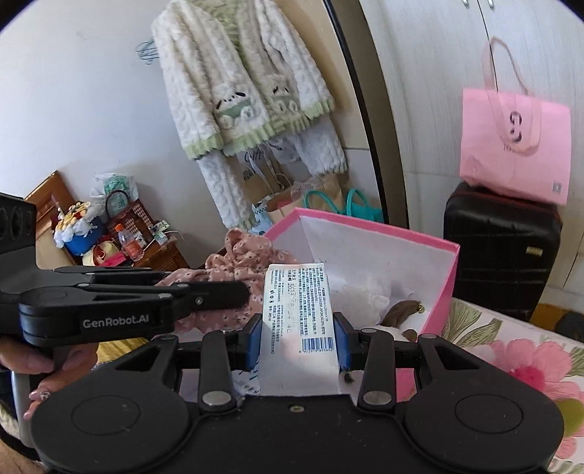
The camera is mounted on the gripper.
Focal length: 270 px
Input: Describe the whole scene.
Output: A black gripper is in the foreground, with a white label bearing a barcode between its two sides. Behind it is an open pink-edged box with a crumpled brownish-pink cloth at its side. Light-coloured garments and a pink bag hang in the background, and a floral fabric lies on the right.
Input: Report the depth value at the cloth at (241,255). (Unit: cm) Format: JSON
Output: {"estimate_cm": 19.2}
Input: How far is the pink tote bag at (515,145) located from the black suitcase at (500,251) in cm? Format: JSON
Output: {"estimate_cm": 27.7}
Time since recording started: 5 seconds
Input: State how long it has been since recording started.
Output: It has been 5 seconds since recording started.
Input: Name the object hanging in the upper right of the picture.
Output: It is a pink bag with long handles.
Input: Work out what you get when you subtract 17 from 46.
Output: Subtracting 17 from 46 gives 29.
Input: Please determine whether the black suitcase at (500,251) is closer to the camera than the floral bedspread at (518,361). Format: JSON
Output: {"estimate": false}
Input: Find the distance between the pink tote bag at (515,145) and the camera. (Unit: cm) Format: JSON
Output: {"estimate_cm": 45.7}
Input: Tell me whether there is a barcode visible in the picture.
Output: Yes, there is.
